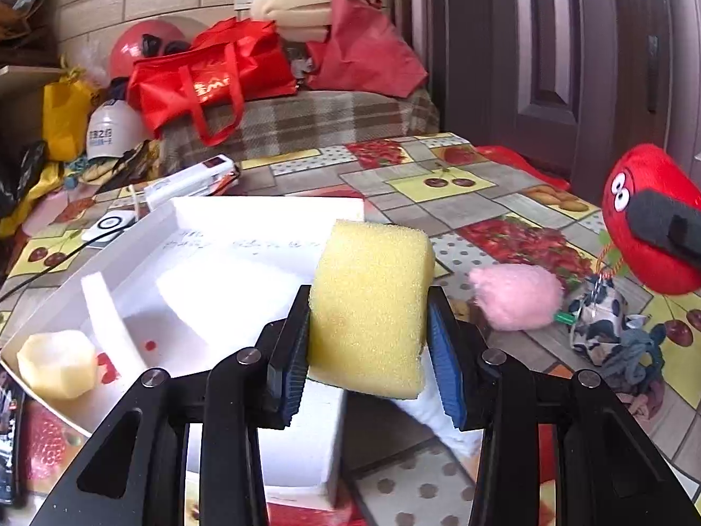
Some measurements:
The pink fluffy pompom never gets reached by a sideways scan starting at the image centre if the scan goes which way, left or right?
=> left
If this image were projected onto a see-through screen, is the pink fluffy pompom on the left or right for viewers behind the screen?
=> left
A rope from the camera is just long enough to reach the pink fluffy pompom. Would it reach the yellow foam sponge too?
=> yes
